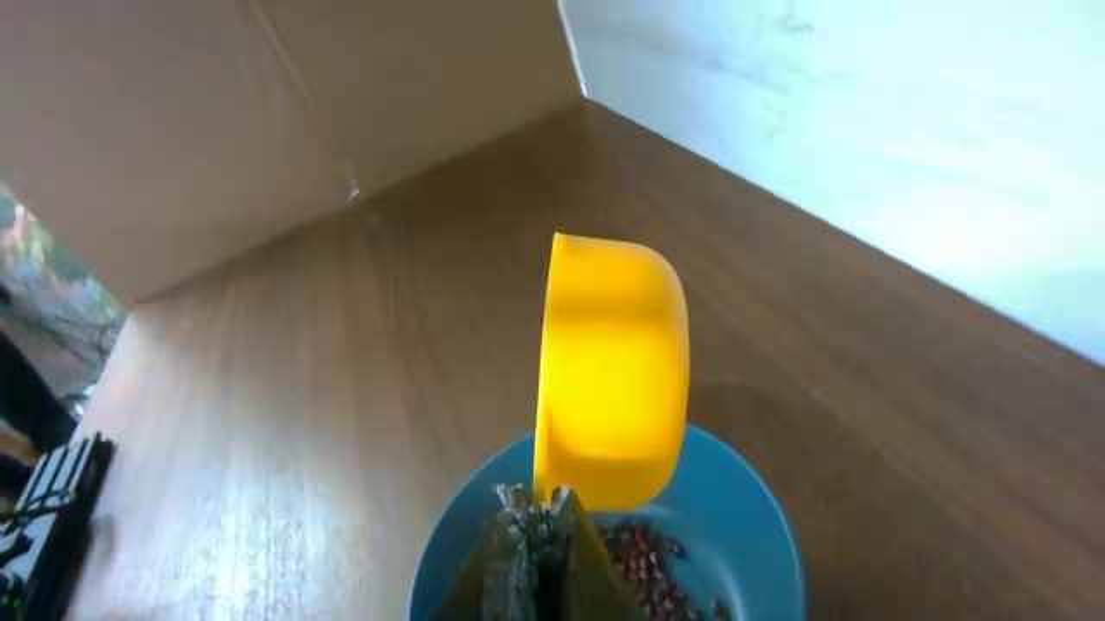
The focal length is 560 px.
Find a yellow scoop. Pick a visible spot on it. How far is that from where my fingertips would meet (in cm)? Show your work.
Where the fingertips would meet: at (546, 515), depth ~ 9.5 cm
Yellow scoop: at (615, 359), depth ~ 10.8 cm
Forward = object depth - fingertip depth = 10.8 - 9.5 = 1.3 cm
Right of the fingertips ~ 1.3 cm
Down from the fingertips ~ -2.5 cm
Distance = sqrt(forward**2 + right**2 + down**2) = sqrt(1.3**2 + 1.3**2 + (-2.5)**2) = 3.1 cm
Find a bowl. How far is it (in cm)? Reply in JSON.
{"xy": [715, 509], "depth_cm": 27.5}
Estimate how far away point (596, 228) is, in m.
0.64
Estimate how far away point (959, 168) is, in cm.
37.9
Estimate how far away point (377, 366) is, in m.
0.56
